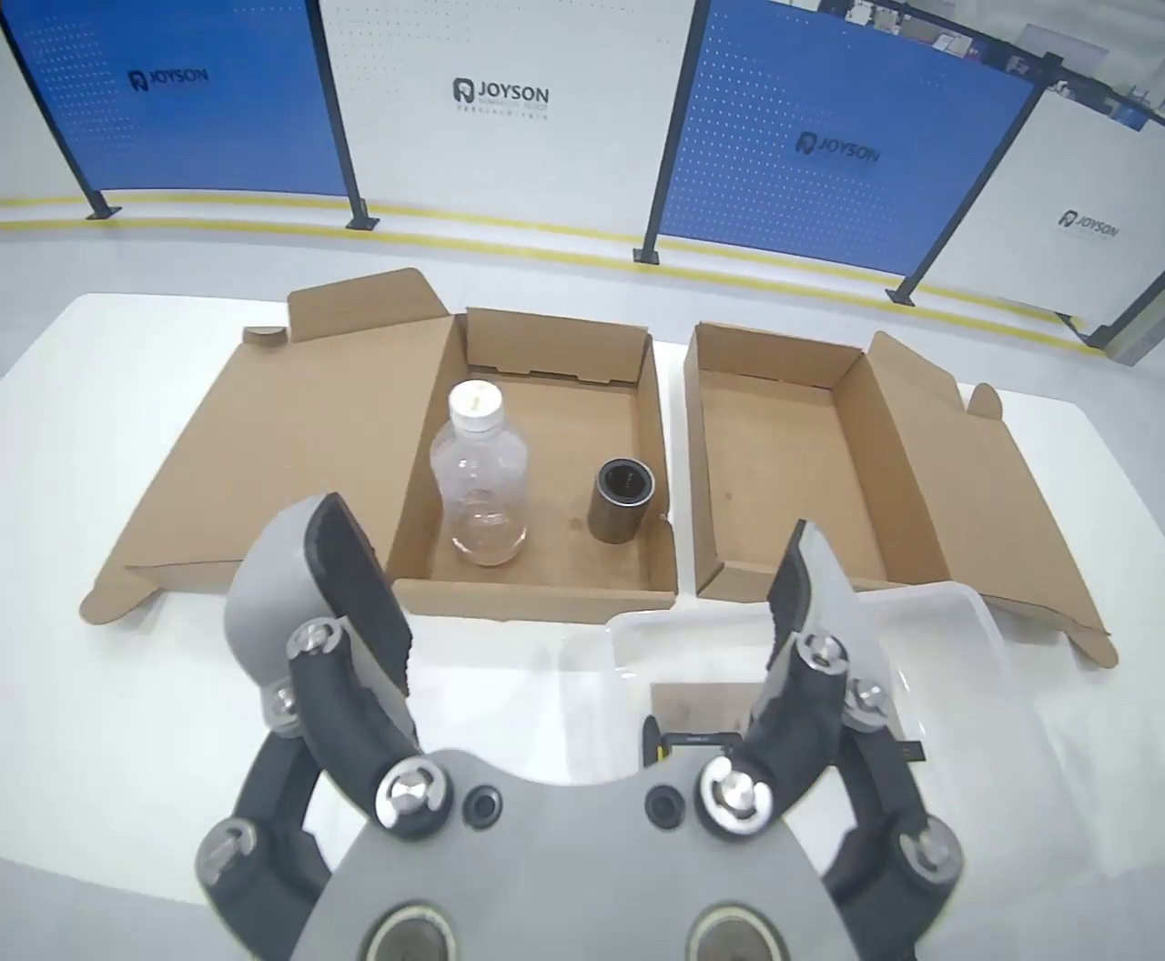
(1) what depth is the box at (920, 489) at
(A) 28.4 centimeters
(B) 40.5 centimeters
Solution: (B)
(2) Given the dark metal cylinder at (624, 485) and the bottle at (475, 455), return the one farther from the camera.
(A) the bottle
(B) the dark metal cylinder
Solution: (B)
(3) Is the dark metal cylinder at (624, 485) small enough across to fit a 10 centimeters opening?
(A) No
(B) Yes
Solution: (B)
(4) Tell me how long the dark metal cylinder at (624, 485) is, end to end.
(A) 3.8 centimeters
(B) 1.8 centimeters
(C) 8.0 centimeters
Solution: (C)
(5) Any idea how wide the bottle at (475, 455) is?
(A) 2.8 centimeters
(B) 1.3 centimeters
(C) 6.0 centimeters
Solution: (C)
